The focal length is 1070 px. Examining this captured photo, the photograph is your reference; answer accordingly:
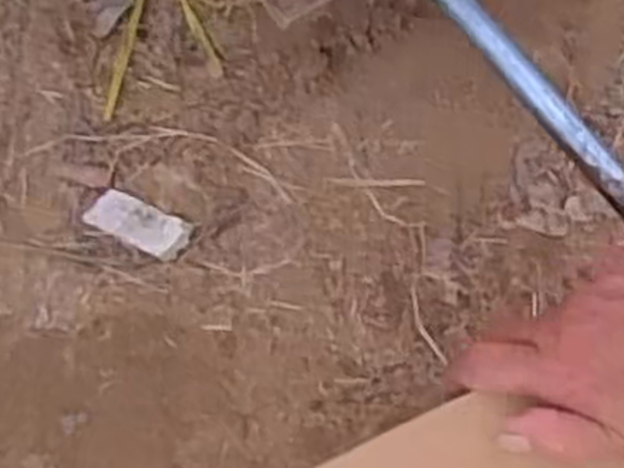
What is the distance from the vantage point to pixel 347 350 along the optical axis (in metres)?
0.954

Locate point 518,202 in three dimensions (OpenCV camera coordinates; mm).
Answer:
(195, -30, 1008)

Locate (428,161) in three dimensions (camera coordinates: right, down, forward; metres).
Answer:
(0.111, -0.069, 1.013)

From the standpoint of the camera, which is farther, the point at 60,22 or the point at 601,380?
the point at 60,22

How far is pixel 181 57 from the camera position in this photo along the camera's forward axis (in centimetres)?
105.7

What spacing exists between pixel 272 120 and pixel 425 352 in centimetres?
26.8

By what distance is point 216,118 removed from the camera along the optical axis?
1034 mm

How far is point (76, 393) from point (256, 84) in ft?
1.111

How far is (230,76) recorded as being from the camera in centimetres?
105.2

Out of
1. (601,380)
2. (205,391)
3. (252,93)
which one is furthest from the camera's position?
(252,93)

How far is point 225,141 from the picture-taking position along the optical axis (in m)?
1.024

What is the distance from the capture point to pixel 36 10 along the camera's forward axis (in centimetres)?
107.8

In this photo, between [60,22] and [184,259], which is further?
[60,22]

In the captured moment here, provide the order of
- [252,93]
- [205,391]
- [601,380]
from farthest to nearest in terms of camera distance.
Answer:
1. [252,93]
2. [205,391]
3. [601,380]

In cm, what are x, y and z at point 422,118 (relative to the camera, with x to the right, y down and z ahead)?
(10.8, -11.2, 103.5)

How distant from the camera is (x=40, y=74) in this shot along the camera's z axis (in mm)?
1044

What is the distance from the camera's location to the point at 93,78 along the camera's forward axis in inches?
41.12

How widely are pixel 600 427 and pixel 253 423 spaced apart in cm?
50.8

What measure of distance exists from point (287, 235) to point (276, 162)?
74mm

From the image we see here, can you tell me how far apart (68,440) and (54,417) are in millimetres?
24

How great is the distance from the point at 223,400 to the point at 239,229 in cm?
15.3

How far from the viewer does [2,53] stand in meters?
1.061

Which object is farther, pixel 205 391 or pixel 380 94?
pixel 380 94
